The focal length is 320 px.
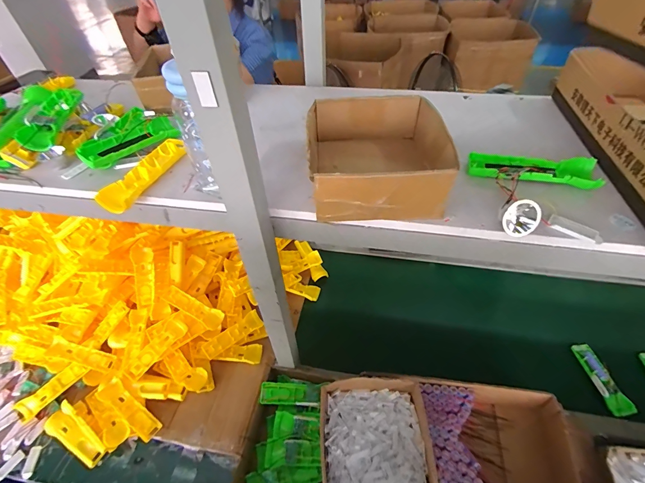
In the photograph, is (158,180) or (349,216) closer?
(349,216)

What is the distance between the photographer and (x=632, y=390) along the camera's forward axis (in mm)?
781

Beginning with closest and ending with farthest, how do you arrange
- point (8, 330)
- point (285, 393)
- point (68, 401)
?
point (285, 393) < point (68, 401) < point (8, 330)

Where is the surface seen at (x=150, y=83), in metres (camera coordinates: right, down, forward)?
(-0.322, -0.295, 0.601)

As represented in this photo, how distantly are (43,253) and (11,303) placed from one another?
0.16m

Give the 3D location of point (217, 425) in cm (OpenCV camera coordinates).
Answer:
(-24.6, 43.2, 75.1)

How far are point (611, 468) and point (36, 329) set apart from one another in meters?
1.38

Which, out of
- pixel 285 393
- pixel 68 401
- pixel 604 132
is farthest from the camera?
pixel 68 401

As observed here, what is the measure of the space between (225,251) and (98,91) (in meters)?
0.50

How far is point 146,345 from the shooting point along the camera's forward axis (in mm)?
795

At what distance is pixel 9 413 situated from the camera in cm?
78.4

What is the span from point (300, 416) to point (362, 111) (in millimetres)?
628

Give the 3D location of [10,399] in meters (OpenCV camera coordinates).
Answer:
(-0.780, 0.395, 0.802)

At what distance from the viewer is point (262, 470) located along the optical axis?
26.09 inches

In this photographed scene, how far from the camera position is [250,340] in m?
0.87

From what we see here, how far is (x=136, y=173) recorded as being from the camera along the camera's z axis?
0.48 m

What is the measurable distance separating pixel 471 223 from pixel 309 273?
2.241 feet

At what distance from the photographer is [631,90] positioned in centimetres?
60.9

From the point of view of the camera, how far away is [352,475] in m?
0.58

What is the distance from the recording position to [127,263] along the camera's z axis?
0.86 m

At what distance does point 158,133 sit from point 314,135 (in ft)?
0.86

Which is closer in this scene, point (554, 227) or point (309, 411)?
point (554, 227)

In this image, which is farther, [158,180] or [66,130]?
[66,130]
